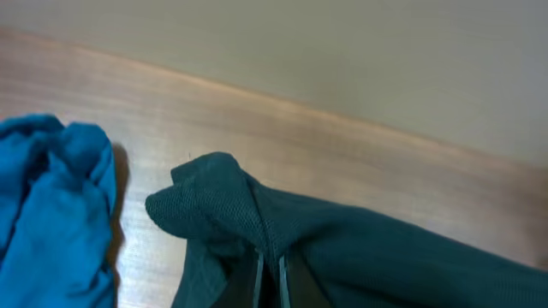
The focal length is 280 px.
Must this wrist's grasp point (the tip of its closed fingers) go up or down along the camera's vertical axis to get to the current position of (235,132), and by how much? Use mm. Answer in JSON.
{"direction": "up", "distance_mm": 72}

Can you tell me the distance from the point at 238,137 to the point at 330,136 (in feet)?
0.56

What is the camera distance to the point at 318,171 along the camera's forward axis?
0.48 metres

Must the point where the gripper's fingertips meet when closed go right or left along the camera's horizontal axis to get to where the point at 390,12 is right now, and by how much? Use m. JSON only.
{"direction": "right", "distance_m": 0.150}

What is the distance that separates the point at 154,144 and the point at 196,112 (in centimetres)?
8.9

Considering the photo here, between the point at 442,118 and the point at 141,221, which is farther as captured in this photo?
the point at 442,118

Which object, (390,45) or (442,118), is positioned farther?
(442,118)

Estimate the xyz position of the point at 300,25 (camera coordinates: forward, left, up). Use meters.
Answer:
(0.394, -0.036, 0.184)

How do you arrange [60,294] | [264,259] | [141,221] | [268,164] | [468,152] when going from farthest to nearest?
1. [468,152]
2. [268,164]
3. [141,221]
4. [60,294]
5. [264,259]

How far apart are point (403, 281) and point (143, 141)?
399 millimetres

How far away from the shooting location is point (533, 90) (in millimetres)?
429

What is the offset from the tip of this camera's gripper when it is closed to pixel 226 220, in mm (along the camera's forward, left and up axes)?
(8, 17, 9)

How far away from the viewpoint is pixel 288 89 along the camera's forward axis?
0.51 meters

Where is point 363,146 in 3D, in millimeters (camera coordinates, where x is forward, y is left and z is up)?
(525, -168, 14)

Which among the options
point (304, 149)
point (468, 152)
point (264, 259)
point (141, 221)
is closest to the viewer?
point (264, 259)

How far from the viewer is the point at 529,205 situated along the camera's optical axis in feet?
1.81

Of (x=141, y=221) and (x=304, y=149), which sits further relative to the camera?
(x=304, y=149)

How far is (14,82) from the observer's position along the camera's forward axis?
43.0 centimetres

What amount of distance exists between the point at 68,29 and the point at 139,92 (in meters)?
0.16

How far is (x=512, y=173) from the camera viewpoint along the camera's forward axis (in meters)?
0.58

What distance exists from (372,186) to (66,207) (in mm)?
446

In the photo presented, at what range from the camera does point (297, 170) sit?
1.541 feet

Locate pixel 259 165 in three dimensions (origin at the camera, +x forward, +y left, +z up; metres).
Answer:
(0.458, 0.026, -0.018)

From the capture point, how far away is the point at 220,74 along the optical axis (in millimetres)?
503

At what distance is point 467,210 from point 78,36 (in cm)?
76.3

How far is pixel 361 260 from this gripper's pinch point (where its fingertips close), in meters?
0.09

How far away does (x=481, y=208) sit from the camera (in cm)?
52.1
